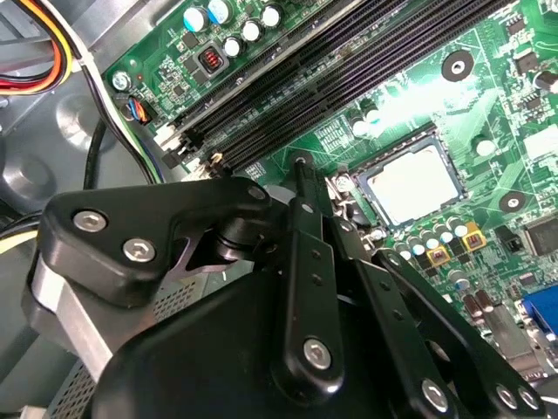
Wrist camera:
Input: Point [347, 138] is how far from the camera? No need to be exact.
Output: 16 cm
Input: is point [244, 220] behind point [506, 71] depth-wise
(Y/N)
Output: N
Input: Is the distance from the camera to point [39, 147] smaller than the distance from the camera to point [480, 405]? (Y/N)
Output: N
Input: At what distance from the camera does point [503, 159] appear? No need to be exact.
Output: 16 cm
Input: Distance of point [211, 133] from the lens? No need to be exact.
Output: 15 cm
